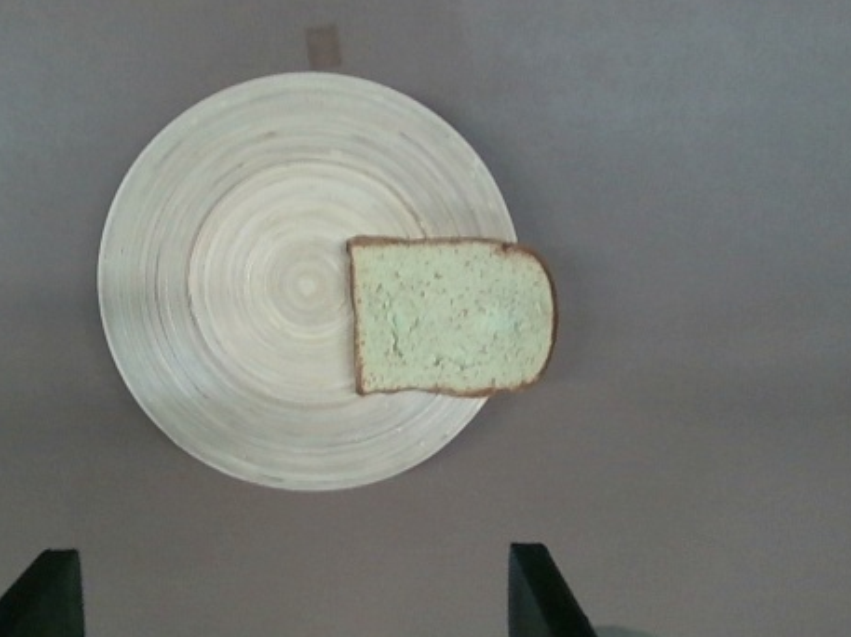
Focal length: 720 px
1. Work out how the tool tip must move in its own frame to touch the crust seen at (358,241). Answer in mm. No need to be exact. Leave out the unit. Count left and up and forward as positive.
[-20, 64, 365]
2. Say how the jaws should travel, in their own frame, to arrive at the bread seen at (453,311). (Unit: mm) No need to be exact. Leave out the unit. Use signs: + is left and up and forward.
[-84, 16, 335]
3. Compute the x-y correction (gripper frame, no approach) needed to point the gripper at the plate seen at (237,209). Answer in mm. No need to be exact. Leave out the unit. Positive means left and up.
[69, 87]
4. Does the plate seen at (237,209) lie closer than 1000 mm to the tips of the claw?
Yes
